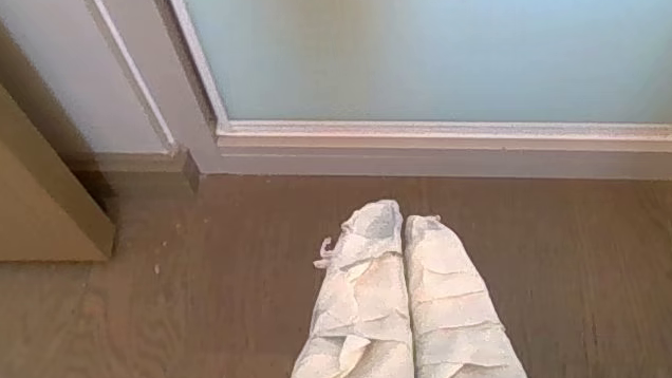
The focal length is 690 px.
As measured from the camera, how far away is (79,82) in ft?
2.232

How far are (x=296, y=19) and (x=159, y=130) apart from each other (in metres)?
0.214

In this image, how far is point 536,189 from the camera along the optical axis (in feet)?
2.699

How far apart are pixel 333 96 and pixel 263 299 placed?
0.236 meters

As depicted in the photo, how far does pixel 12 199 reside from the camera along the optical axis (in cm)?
64.8

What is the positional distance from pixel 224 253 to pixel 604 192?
0.452m

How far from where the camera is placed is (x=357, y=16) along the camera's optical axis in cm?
64.1

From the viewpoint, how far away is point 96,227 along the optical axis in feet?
2.450

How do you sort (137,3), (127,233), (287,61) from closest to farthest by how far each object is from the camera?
1. (137,3)
2. (287,61)
3. (127,233)

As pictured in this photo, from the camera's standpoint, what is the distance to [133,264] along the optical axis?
800mm

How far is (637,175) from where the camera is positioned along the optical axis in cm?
81.6

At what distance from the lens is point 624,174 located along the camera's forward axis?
81.8cm

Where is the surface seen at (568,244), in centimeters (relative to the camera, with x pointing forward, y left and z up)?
(78.4, -26.5, -6.4)

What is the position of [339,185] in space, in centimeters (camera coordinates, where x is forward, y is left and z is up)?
(84.1, -0.5, 0.3)

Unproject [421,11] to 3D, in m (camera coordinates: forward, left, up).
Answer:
(0.633, -0.076, 0.157)

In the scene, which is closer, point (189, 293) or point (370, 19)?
point (370, 19)

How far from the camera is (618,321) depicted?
2.406 feet

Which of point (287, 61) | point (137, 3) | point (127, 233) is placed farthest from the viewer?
point (127, 233)

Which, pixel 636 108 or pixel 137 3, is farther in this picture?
pixel 636 108

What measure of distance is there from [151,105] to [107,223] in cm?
15.3

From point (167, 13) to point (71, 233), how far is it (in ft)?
0.829

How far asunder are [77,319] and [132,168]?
184mm

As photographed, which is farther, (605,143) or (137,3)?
(605,143)
